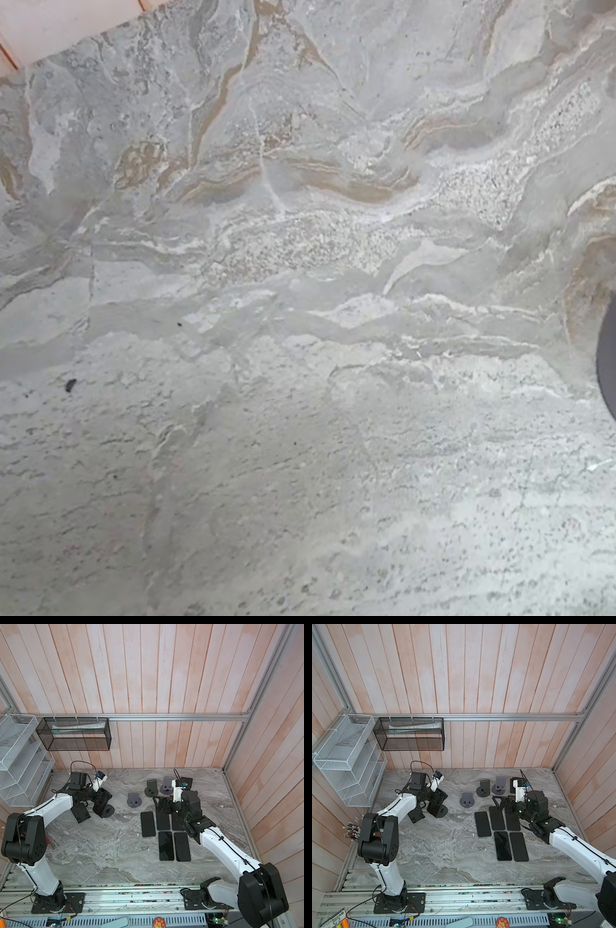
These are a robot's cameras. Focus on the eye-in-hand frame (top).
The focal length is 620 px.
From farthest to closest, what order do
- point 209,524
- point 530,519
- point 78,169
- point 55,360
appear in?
point 78,169 > point 55,360 > point 209,524 > point 530,519

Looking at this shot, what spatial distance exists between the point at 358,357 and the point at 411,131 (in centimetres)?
9.9

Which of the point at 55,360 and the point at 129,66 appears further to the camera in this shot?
the point at 129,66

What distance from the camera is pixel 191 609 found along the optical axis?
20.7cm

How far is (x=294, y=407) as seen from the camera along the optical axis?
228 mm

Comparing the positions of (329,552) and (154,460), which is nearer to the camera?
(329,552)

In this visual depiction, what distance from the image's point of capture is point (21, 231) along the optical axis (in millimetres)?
278

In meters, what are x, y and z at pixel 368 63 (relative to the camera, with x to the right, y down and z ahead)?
(0.030, -0.101, 0.288)

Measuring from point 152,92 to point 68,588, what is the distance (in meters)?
0.185

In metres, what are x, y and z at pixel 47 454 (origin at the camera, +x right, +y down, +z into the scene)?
(-0.081, 0.047, 0.238)

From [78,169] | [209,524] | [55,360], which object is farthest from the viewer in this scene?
[78,169]

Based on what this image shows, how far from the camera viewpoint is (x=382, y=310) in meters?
0.237

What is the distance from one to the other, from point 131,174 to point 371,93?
0.101m

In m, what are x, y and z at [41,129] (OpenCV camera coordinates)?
(-0.100, -0.066, 0.298)

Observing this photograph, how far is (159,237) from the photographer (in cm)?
26.7

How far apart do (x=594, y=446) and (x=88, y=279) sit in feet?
0.640

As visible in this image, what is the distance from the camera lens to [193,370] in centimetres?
24.1

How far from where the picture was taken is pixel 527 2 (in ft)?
0.954

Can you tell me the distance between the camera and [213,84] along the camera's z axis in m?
0.295

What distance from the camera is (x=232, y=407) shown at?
232 mm

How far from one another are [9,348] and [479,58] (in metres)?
0.215

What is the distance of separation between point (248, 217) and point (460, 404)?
0.109m
